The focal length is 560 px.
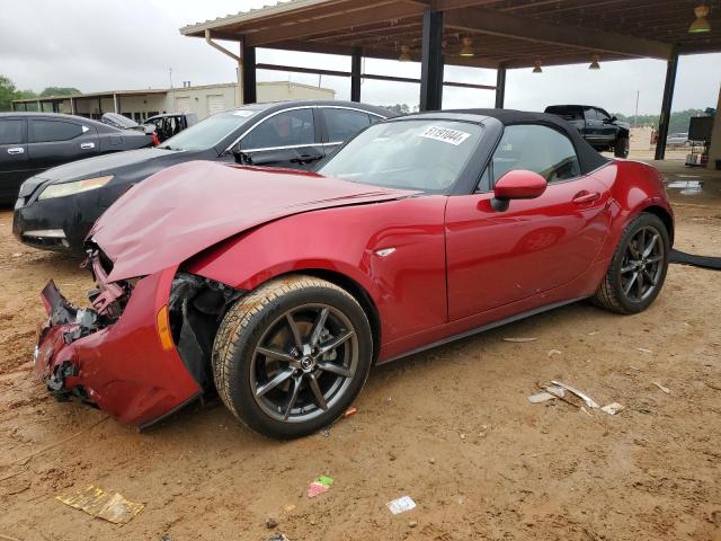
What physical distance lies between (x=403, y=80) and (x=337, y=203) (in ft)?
59.6

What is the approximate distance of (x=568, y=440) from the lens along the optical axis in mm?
2471

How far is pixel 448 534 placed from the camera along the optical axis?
1913mm

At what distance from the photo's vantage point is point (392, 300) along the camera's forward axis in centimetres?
263

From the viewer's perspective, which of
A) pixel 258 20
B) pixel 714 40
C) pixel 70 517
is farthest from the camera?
pixel 714 40

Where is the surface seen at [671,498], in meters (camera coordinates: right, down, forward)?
(1.17, 0.86, 2.09)

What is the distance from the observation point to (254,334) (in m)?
2.20

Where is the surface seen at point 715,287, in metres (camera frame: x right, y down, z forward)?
(2.95, 0.14, 4.62)

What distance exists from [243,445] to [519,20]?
13.4m

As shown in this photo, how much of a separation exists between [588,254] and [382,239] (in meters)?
1.65

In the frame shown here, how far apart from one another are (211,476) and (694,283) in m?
4.34

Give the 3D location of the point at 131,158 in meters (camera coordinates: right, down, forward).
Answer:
(-2.17, -1.06, 5.26)

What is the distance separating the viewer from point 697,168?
16.9 metres

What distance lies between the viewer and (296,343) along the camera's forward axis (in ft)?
7.80

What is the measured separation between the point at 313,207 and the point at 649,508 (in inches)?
69.4

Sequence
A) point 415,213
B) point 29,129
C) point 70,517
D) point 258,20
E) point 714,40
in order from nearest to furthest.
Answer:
1. point 70,517
2. point 415,213
3. point 29,129
4. point 258,20
5. point 714,40

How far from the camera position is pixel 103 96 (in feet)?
123

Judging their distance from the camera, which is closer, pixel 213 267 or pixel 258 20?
pixel 213 267

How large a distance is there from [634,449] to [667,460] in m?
0.13

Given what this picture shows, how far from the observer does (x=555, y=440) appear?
247 centimetres

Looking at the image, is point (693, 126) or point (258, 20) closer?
point (258, 20)

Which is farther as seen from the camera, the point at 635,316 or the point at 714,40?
the point at 714,40

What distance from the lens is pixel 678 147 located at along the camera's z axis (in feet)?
115
